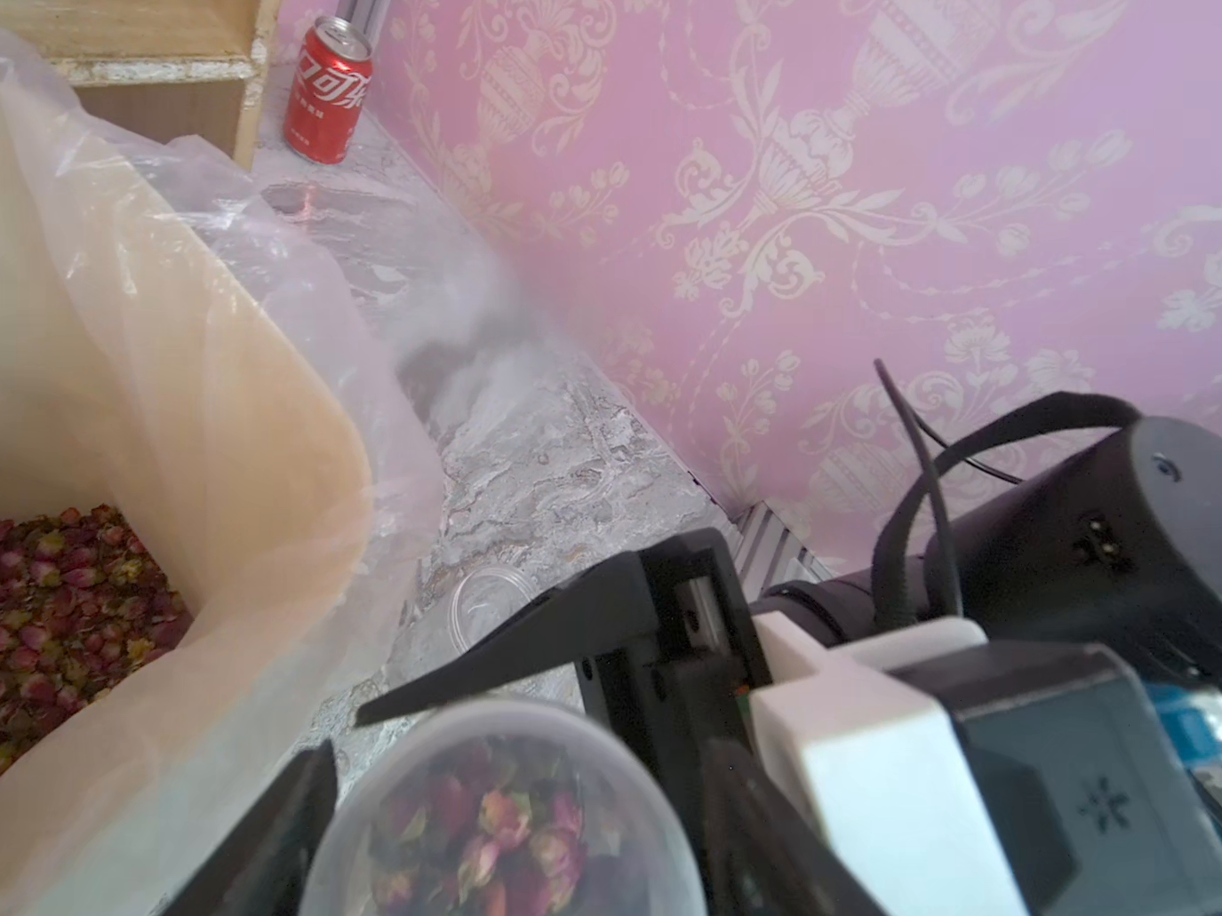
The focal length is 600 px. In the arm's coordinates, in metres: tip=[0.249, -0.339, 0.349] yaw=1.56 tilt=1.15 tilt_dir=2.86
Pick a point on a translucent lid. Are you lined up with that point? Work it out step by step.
Translucent lid: at (502, 856)
Going straight down, the gripper lands at: (522, 772)
Offset right in the image ≈ -0.005 m
Offset up in the image ≈ -0.011 m
Image right, in the arm's axes = (cos(yaw), sin(yaw)) = (cos(1.56), sin(1.56)) = (0.011, 1.000)
Image up, in the arm's axes = (-sin(yaw), cos(yaw)) = (-1.000, 0.011)
Move = offset right * image right + offset up * image up = -0.005 * (0.011, 1.000) + (-0.011) * (-1.000, 0.011) = (0.011, -0.005) m
New position = tip + move = (0.249, -0.339) + (0.011, -0.005) = (0.260, -0.344) m
Distance to move = sqrt(0.011^2 + (-0.005)^2) = 0.012 m
Lined up (within 0.02 m)? 0.012 < 0.02, so yes
